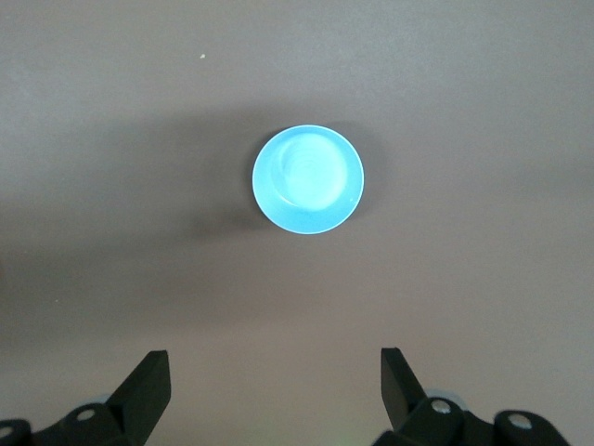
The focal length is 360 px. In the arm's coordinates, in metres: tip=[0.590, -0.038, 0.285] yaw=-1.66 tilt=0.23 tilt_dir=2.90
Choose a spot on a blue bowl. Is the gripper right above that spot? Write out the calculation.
Blue bowl: pixel (308, 179)
Going straight down, the gripper lands at: (296, 192)
Error right in the image ≈ 0.016 m
Error up in the image ≈ 0.016 m
Image right, in the arm's axes = (cos(yaw), sin(yaw)) = (cos(-1.66), sin(-1.66)) = (-0.089, -0.996)
Image up, in the arm's axes = (-sin(yaw), cos(yaw)) = (0.996, -0.089)
Move = error right × image right + error up × image up = 0.016 × (-0.089, -0.996) + 0.016 × (0.996, -0.089) = (0.015, -0.017) m
New position = tip + move = (0.590, -0.038) + (0.015, -0.017) = (0.605, -0.055) m
Length of the move = √(0.015² + (-0.017)²) = 0.023 m
Lined up (within 0.02 m)? 0.023 ≥ 0.02, so no
